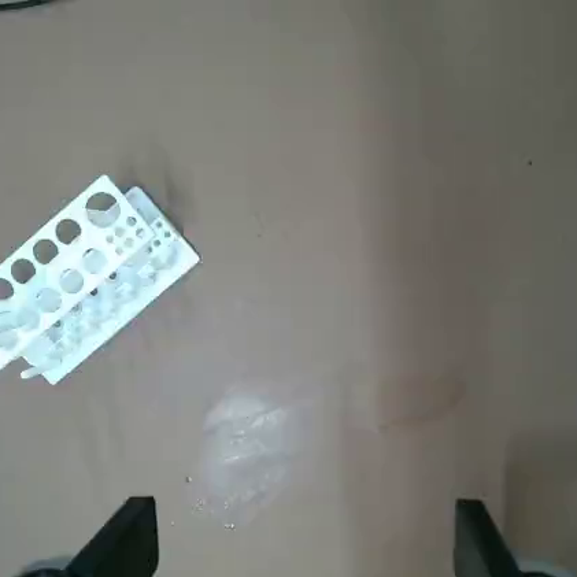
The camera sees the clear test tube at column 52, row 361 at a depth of 22.9 in.
